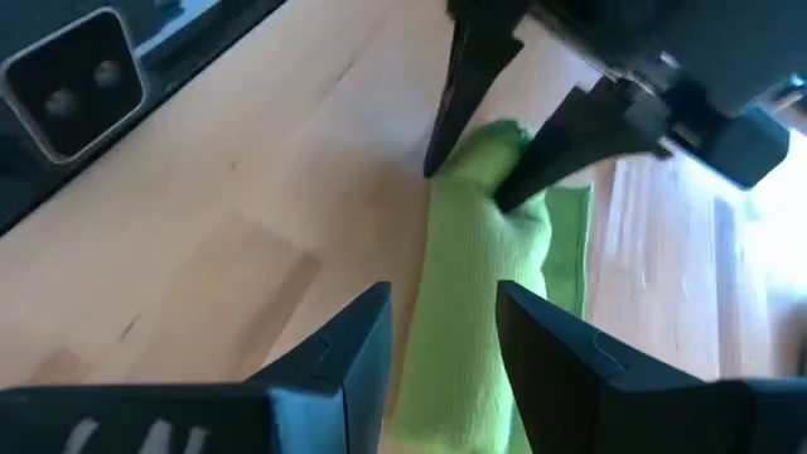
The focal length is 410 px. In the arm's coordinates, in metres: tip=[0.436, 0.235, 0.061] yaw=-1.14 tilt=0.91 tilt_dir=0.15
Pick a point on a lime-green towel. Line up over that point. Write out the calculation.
Lime-green towel: at (455, 416)
Where the gripper would land: (379, 346)
Gap right in the image ≈ 0.027 m
Gap up in the image ≈ -0.026 m
Image right, in the arm's axes = (cos(yaw), sin(yaw)) = (cos(-1.14), sin(-1.14)) = (0.418, -0.909)
Image up, in the arm's axes = (-sin(yaw), cos(yaw)) = (0.909, 0.418)
Move = gap right * image right + gap up * image up = 0.027 * (0.418, -0.909) + (-0.026) * (0.909, 0.418) = (-0.012, -0.035) m
New position = tip + move = (0.436, 0.235) + (-0.012, -0.035) = (0.424, 0.200) m
Length of the move = sqrt((-0.012)^2 + (-0.035)^2) = 0.037 m
Lined up already (within 0.02 m)? 0.037 >= 0.02, so no
